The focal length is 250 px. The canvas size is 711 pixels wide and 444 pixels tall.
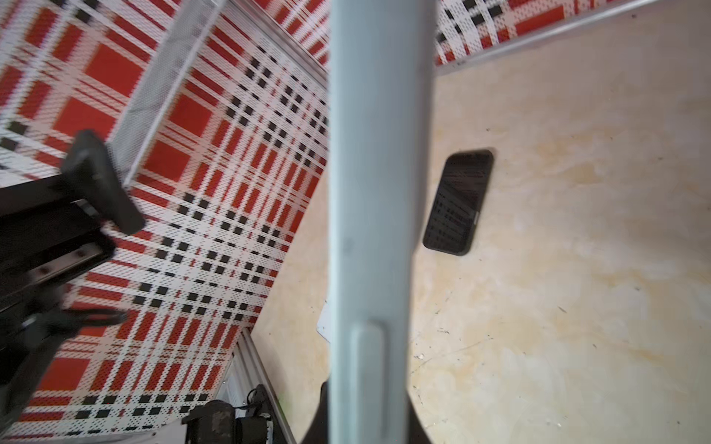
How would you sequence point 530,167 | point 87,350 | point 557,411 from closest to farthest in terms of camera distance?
point 557,411 → point 530,167 → point 87,350

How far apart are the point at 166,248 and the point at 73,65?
1.217ft

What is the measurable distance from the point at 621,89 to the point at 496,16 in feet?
0.824

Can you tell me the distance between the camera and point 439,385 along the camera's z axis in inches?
11.83

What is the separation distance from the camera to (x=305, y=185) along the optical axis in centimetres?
79.0

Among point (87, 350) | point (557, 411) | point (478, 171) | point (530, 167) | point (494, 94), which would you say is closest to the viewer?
point (557, 411)

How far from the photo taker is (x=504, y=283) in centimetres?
29.1

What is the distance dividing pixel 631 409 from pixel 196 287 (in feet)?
2.592

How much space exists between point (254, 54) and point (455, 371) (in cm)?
77.6

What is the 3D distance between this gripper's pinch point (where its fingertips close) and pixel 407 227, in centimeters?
7.5

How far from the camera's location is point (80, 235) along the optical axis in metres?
0.199

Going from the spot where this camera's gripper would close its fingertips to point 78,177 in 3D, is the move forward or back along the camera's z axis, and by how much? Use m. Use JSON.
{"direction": "forward", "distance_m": 0.097}

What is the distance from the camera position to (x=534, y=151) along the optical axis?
321mm

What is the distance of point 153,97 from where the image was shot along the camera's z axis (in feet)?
1.669

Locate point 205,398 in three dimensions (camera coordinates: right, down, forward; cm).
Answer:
(-44.2, 48.4, 70.8)

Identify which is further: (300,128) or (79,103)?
(300,128)

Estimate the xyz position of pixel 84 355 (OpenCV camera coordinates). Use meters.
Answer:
(-0.605, 0.285, 0.546)

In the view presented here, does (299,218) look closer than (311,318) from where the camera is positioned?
No

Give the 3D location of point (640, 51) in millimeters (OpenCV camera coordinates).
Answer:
(313, -173, 277)

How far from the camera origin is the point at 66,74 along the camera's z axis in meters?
0.469

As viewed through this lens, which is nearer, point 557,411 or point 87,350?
point 557,411

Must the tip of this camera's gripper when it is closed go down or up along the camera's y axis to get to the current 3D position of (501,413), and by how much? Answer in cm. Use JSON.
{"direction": "down", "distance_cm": 13.4}

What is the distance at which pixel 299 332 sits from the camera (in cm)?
53.8

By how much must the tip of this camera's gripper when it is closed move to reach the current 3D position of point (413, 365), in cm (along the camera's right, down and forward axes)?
(7.2, 13.5, 23.9)

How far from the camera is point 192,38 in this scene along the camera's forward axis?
525mm

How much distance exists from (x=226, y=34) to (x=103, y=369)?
0.790 metres

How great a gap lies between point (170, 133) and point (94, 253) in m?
0.480
